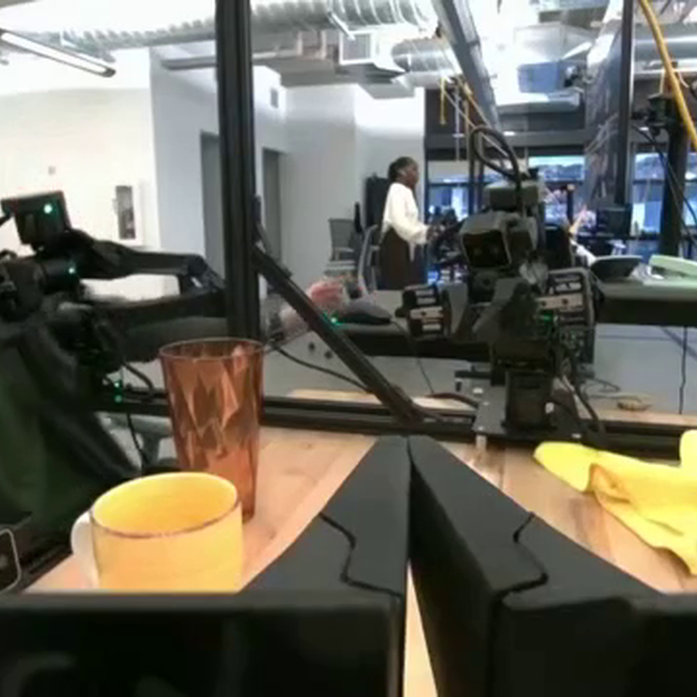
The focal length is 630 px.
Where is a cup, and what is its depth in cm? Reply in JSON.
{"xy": [213, 366], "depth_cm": 52.1}
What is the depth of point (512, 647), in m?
0.057
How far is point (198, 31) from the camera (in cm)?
432.3
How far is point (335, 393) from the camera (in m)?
0.906
